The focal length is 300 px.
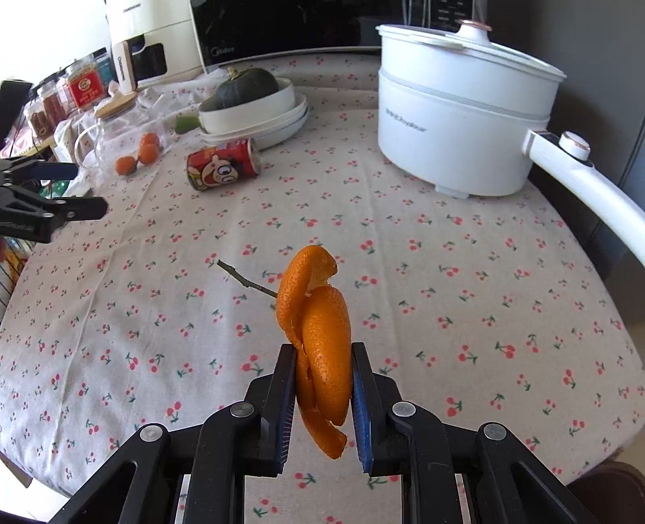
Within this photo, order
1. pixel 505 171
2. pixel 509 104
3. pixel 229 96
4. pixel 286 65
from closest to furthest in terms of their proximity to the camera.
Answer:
pixel 509 104 → pixel 505 171 → pixel 229 96 → pixel 286 65

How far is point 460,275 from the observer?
24.3 cm

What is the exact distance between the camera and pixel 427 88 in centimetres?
24.3

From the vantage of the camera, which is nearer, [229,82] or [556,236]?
[556,236]

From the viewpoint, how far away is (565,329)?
0.646 ft

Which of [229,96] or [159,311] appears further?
[229,96]

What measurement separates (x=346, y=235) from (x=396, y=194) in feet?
0.29

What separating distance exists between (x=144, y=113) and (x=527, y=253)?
0.66 metres

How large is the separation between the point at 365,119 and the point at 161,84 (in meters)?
0.42

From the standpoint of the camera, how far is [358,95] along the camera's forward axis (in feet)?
1.53

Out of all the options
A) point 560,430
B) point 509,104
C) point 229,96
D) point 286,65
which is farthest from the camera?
point 286,65

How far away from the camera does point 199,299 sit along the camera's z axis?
0.25 m

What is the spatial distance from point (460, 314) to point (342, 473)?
146 millimetres

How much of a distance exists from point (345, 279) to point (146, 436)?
0.20 meters

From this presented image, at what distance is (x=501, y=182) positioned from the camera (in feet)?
0.94

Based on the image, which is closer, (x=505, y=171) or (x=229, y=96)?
(x=505, y=171)

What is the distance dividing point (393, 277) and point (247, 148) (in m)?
0.22

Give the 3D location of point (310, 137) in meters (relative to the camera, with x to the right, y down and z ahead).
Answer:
(-0.021, -0.203, 0.419)

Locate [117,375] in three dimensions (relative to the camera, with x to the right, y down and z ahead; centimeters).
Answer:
(-17.7, 8.9, 20.4)

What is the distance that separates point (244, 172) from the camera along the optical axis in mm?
335

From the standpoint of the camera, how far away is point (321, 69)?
0.43 m

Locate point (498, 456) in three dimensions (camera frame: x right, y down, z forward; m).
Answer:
(0.036, 0.038, 0.046)

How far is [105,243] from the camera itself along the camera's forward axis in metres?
0.31
